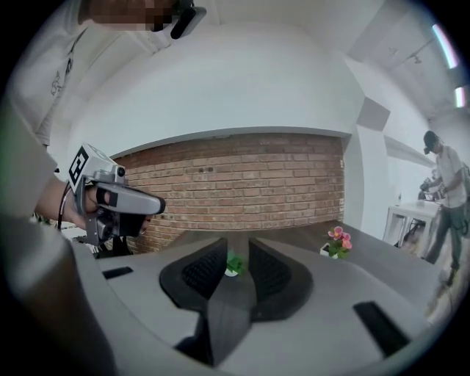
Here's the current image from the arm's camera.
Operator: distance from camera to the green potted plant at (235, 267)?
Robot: 34.8 centimeters
